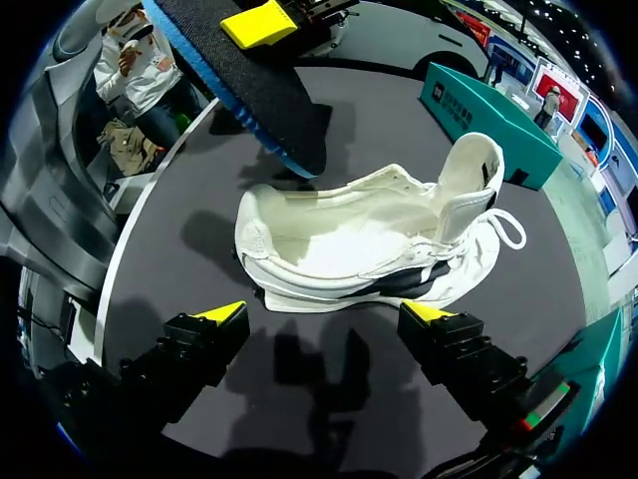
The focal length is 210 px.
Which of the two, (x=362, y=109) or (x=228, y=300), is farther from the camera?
(x=362, y=109)

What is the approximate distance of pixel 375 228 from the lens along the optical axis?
186mm

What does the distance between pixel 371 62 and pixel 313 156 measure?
2.584 meters

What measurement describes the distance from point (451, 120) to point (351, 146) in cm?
28.1

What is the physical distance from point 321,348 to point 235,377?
0.308 ft

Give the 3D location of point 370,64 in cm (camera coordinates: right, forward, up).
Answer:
(53.5, 184.6, 189.9)

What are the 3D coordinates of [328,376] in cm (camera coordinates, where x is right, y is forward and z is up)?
(0.4, 16.6, -14.0)

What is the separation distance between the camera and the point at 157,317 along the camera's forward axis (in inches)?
7.11

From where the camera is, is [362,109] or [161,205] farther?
[362,109]

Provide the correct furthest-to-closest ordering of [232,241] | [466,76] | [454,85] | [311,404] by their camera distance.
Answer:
[466,76] > [454,85] > [232,241] > [311,404]

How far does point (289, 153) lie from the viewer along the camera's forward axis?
0.092 m

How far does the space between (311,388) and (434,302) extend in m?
0.147

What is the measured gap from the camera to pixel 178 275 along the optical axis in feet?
0.699

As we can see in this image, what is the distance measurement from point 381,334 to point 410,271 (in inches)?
3.50

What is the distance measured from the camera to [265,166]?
0.318 m

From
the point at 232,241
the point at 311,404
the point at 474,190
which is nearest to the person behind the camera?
the point at 474,190

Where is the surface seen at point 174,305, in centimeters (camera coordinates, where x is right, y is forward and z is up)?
(-17.6, 19.3, -9.0)

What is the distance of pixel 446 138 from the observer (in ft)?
1.321

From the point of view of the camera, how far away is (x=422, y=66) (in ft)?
5.726

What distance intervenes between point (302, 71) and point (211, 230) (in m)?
0.719

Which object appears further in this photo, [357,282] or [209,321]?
[357,282]

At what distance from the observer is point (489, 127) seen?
0.873ft

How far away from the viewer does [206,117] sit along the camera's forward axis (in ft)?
1.442
